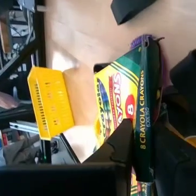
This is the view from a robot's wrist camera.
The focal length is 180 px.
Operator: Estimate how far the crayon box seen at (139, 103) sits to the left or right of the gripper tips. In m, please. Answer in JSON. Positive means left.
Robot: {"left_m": 0.003}
